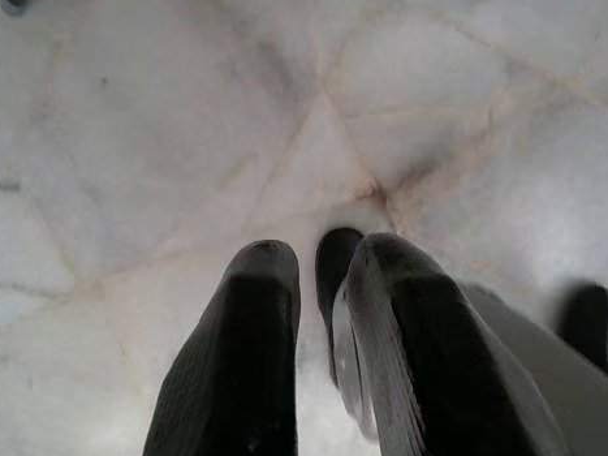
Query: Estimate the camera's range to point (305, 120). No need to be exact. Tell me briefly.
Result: Looks like 25 inches.
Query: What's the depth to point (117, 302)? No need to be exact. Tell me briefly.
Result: Roughly 25 inches.
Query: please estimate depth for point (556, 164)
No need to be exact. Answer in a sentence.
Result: Point (556, 164) sits about 25 inches away.
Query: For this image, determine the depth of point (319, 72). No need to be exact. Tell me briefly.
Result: Approximately 25 inches.
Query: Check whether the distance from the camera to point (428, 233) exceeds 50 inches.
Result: No
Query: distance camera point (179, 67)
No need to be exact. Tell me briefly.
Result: 25 inches from the camera.
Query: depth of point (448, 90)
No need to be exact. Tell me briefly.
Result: Estimated at 25 inches.
